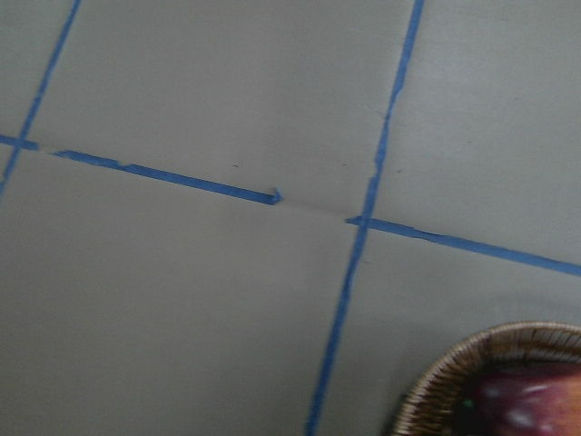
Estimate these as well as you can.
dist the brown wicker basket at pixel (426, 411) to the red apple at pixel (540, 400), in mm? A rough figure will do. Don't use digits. eighty-four millimetres
